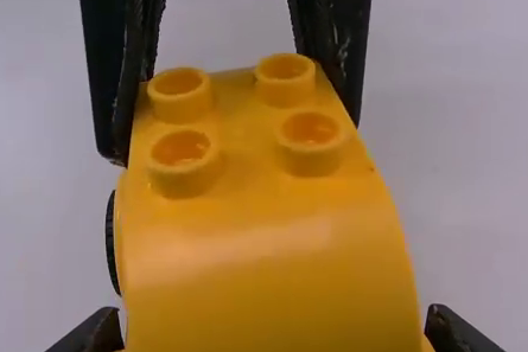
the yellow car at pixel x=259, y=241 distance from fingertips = 5 centimeters
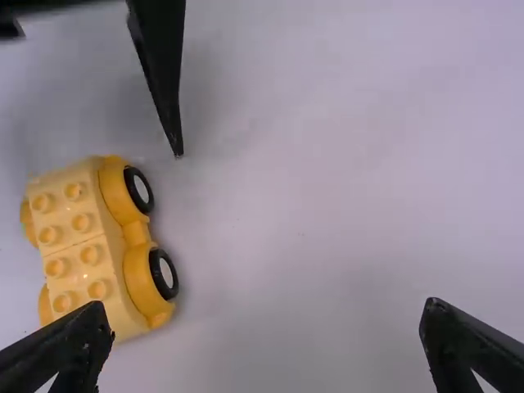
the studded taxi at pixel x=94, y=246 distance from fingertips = 9 centimeters
